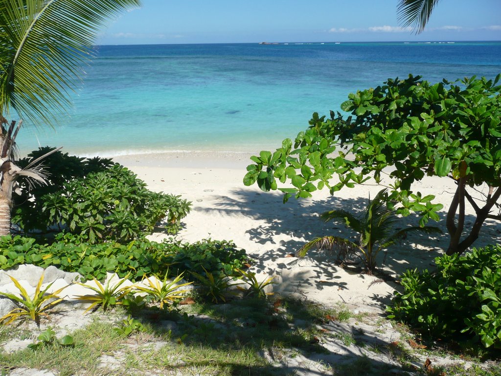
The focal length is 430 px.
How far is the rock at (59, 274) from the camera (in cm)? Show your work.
Opposite edges: (43, 276), (81, 276)
Physical size ≈ 35.9 cm
Apparent size = 81 - 43 = 38 px
Depth = focal length × physical size / apparent size = 430 × 35.9 / 38 = 406.2 cm
